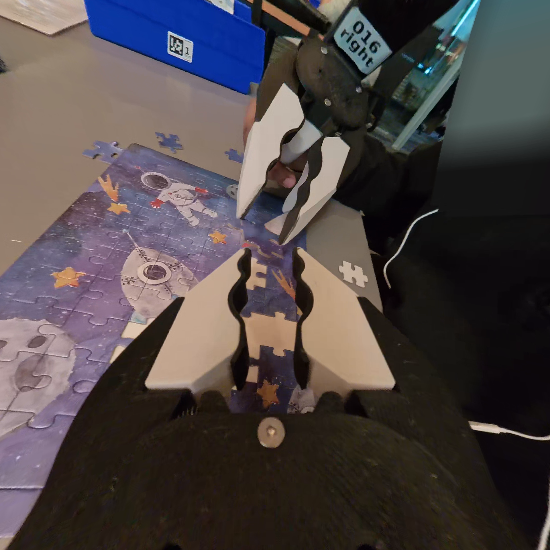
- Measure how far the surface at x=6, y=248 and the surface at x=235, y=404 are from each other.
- It comes to 0.181 m.
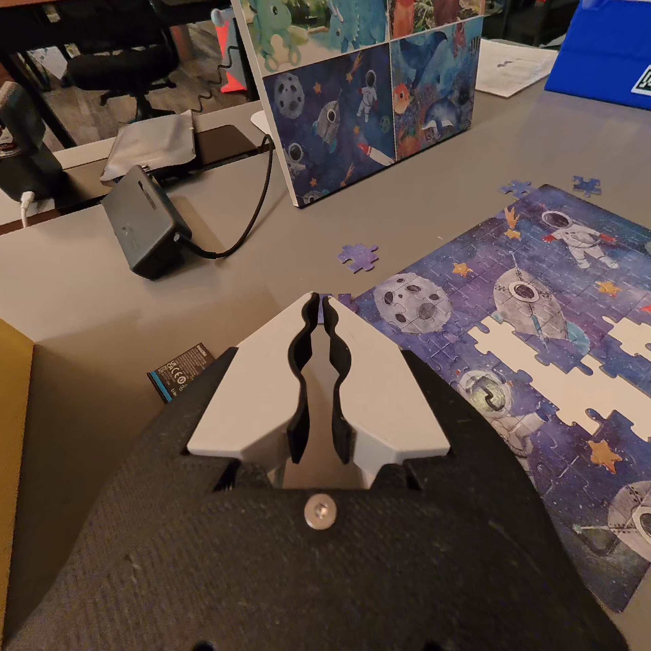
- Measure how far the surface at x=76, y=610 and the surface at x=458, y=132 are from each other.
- It comes to 0.513 m.
